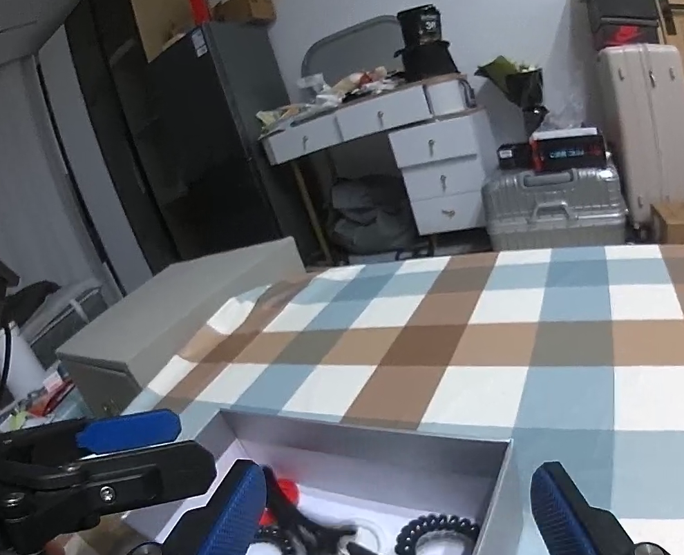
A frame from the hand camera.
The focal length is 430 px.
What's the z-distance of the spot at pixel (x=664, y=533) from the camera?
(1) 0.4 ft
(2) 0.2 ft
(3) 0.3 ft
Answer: 1
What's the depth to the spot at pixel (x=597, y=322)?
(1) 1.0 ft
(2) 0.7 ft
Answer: 1
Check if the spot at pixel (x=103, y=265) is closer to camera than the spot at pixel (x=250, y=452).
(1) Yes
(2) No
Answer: 2
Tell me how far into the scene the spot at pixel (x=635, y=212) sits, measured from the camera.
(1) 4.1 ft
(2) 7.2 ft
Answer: 1
